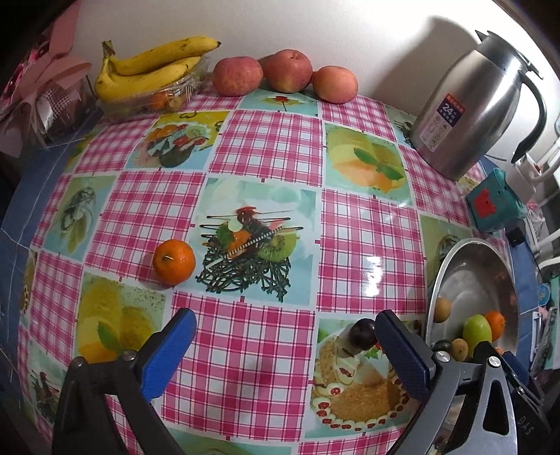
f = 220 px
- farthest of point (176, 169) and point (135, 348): Point (176, 169).
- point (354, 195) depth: 216mm.
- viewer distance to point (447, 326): 176mm.
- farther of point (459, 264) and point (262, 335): Point (459, 264).
